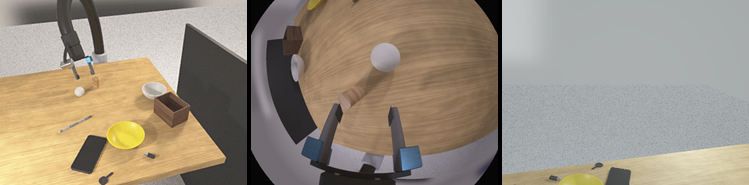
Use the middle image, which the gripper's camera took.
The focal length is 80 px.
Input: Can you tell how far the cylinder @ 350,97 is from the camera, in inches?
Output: 5.3 inches or so.
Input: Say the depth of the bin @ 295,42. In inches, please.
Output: About 7.0 inches from the camera.
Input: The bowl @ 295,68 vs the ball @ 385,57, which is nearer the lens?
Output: The closer one is the ball.
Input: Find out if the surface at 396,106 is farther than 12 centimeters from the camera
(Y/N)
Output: Y
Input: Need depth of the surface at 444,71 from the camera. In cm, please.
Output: Roughly 10.5 centimeters from the viewpoint.
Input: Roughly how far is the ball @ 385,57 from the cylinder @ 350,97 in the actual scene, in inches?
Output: Somewhere around 3.2 inches.
